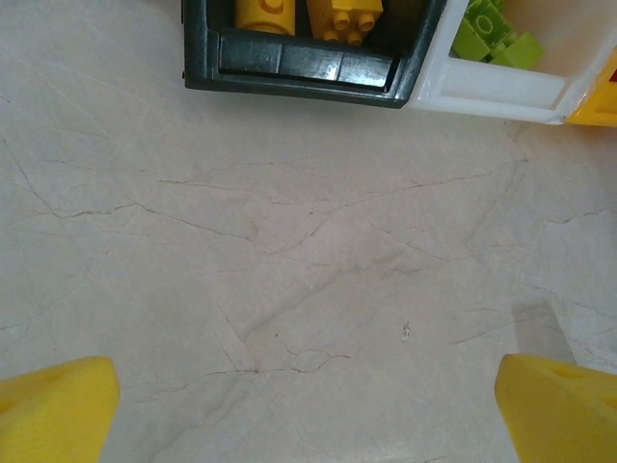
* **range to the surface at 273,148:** 215 millimeters
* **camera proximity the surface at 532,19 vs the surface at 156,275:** The surface at 156,275
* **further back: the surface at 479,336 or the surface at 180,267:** The surface at 479,336
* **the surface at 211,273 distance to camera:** 193 millimeters
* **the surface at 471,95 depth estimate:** 217 millimeters
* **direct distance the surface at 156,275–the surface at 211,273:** 26 millimeters
